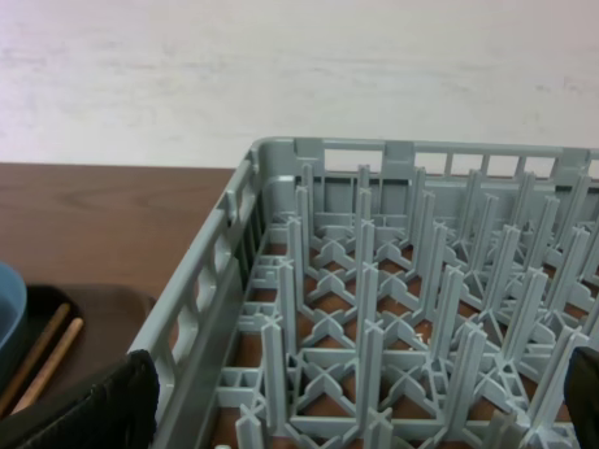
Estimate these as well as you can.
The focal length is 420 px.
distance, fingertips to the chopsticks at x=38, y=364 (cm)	30.7
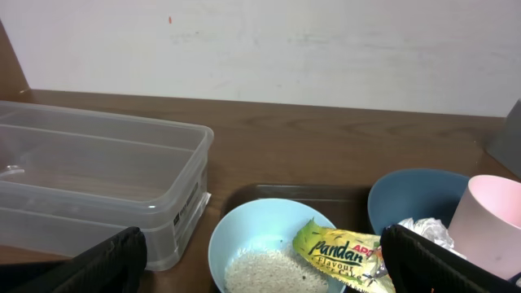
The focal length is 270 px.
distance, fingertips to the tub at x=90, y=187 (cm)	34.0
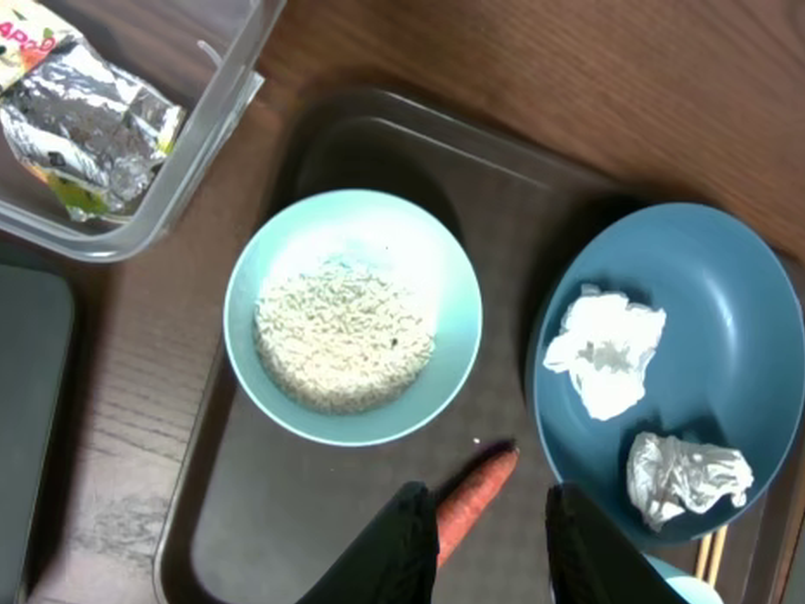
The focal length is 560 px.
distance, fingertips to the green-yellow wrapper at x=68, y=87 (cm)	27.3
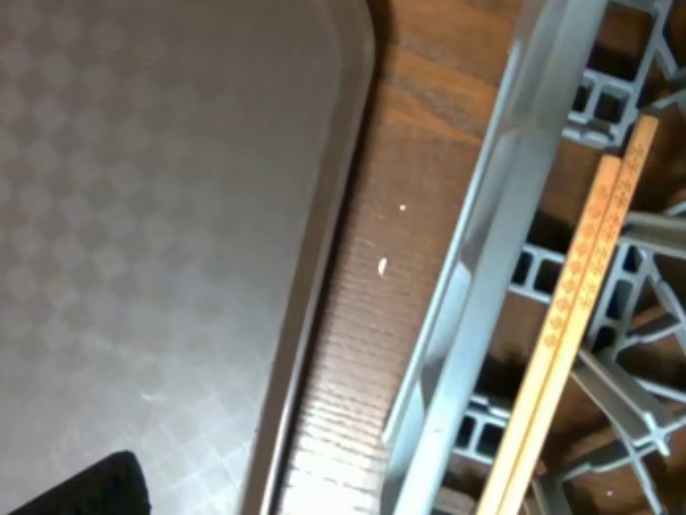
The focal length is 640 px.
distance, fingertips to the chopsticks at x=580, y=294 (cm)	15.5
